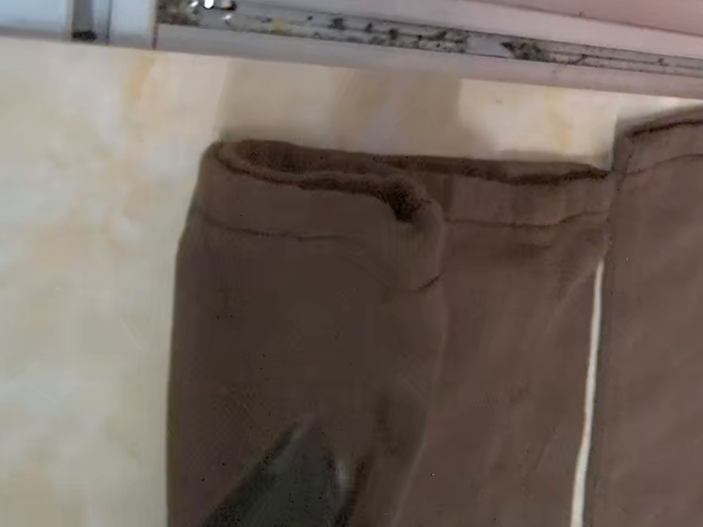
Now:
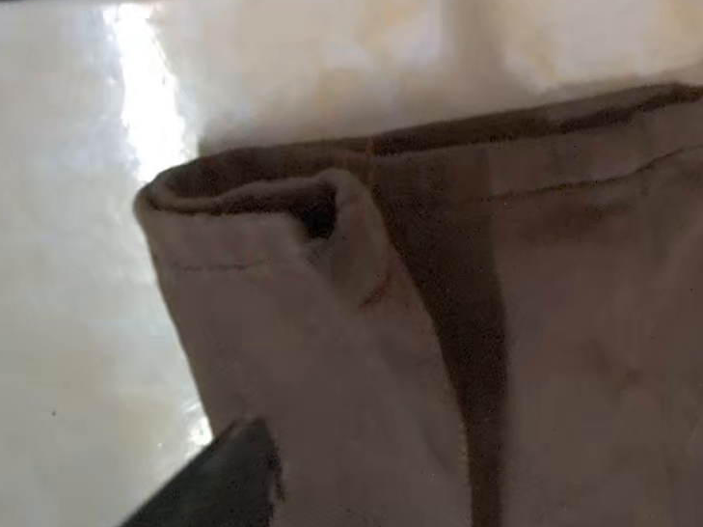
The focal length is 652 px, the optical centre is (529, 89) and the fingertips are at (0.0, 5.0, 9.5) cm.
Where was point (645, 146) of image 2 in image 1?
[567, 205]
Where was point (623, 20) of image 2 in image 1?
[522, 134]
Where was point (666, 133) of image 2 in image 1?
[581, 198]
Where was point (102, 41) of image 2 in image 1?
[86, 90]
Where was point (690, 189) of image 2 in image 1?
[586, 245]
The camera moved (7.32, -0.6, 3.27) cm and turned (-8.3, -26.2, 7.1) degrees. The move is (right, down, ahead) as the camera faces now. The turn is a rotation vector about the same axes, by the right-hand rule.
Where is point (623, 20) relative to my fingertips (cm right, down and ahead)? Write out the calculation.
In image 1: (522, 134)
Lens distortion: small
Corrected for the turn = (522, 134) rotated by (8.3, 26.2, -7.1) degrees = (841, 18)
Disparity in x = 841 - 623 = 218 px
Pixels from centre = 841 - 529 = 312 px
Depth = (focal length * move right - pixels from centre * move ahead) / disparity = (652 * 7.32 - 312 * 3.27) / 218 = (4772.64 - 1020.24) / 218 = 3752.4 / 218 = 17.2 cm
Right of the camera = (x - centre x) * depth / focal length = (623 - 529) * 17.2 / 652 = 2.5 cm
Down from the camera = (y - centre y) * depth / focal length = (20 - 89) * 17.2 / 652 = -1.8 cm
Offset = (right, down, depth) - fingertips = (2.5, -1.8, 17.2) - (0.0, 5.0, 9.5) = (2.5, -6.8, 7.7) cm
Would closing now pinch that exact spot? no
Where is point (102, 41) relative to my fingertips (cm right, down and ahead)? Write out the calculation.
In image 1: (86, 90)
Lens distortion: small
Corrected for the turn = (86, 90) rotated by (8.3, 26.2, -7.1) degrees = (434, 31)
Disparity in x = 434 - 102 = 332 px
Pixels from centre = 434 - 529 = -95 px
Depth = (focal length * move right - pixels from centre * move ahead) / disparity = (652 * 7.32 - (-95) * 3.27) / 332 = (4772.64 - (-310.65)) / 332 = 5083.29 / 332 = 15.3 cm
Right of the camera = (x - centre x) * depth / focal length = (102 - 529) * 15.3 / 652 = -10.0 cm
Down from the camera = (y - centre y) * depth / focal length = (41 - 89) * 15.3 / 652 = -1.1 cm
Offset = (right, down, depth) - fingertips = (-10.0, -1.1, 15.3) - (0.0, 5.0, 9.5) = (-10.0, -6.1, 5.8) cm
Would closing now pinch that exact spot? no
